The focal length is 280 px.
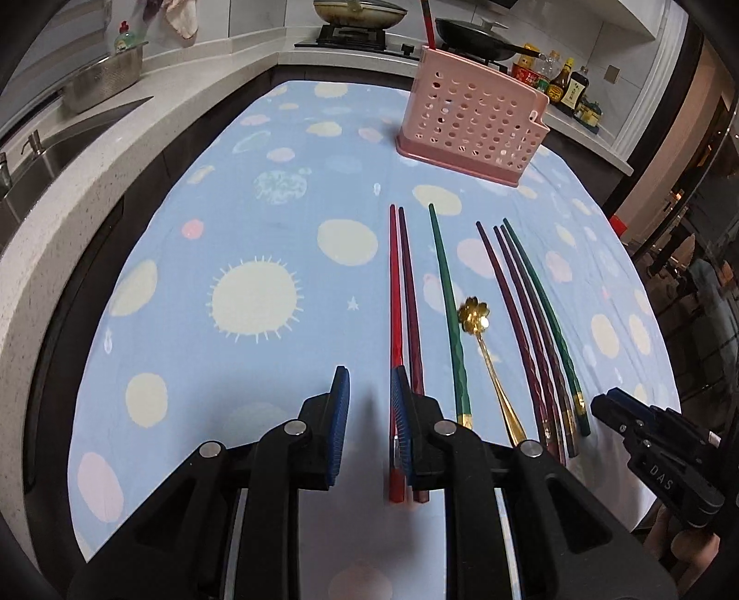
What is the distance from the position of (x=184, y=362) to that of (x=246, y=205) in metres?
0.145

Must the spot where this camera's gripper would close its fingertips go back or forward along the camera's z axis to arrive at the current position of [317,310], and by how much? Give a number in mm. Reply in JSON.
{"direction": "forward", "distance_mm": 56}

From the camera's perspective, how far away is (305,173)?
26.4 centimetres

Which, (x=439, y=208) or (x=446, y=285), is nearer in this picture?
(x=446, y=285)

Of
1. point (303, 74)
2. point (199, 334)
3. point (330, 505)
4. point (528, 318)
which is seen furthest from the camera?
point (303, 74)

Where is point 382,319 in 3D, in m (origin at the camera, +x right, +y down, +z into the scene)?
(0.008, 0.014, 0.192)

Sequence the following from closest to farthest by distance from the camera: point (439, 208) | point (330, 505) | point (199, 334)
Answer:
1. point (330, 505)
2. point (199, 334)
3. point (439, 208)

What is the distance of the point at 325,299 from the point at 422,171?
0.213 meters

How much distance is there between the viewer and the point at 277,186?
24.5cm

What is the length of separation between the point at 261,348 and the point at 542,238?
1.032 feet

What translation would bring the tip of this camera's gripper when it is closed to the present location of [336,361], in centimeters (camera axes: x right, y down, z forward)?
(-2.0, 0.3, 4.0)

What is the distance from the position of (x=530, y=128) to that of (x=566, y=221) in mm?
146

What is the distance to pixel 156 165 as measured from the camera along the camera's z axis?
0.246m

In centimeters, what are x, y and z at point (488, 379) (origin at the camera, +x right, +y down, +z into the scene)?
(8.2, 5.6, 18.1)

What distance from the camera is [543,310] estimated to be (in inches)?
8.99

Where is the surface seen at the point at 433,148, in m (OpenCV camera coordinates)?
(0.080, -0.189, 0.314)

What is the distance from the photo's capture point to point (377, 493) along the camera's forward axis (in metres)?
0.130

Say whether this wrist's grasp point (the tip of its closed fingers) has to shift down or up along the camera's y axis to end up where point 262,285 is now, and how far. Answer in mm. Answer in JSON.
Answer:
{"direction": "up", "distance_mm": 45}

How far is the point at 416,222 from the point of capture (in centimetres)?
25.4

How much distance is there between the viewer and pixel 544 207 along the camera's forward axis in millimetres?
336

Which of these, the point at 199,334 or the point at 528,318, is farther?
the point at 528,318

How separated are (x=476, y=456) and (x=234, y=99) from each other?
0.587 metres

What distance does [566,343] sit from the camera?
0.211 m

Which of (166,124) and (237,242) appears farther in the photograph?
(166,124)

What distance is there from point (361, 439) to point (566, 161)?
108.4 centimetres

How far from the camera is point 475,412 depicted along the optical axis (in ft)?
0.544

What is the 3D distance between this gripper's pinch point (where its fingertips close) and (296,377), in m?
0.054
